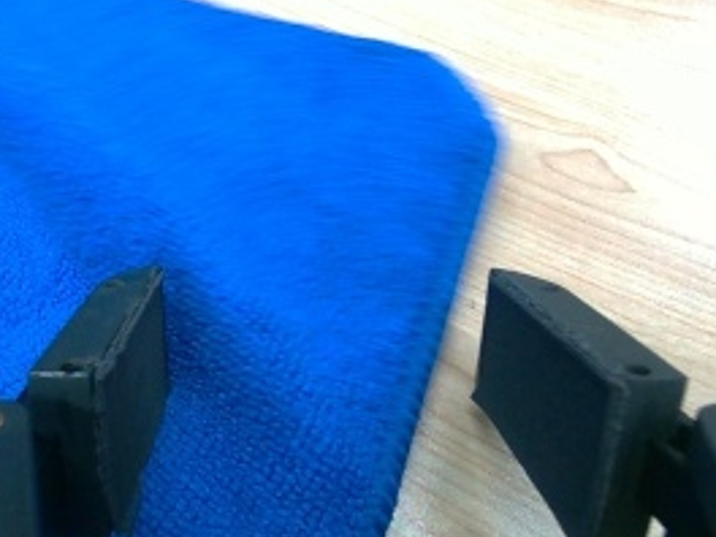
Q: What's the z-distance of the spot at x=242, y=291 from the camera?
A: In this image, the depth of the spot at x=242, y=291 is roughly 9.5 cm.
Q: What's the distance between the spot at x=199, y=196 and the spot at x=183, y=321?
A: distance from the spot at x=199, y=196 to the spot at x=183, y=321 is roughly 2.6 cm
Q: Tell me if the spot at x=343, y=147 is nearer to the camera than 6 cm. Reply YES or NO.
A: NO.
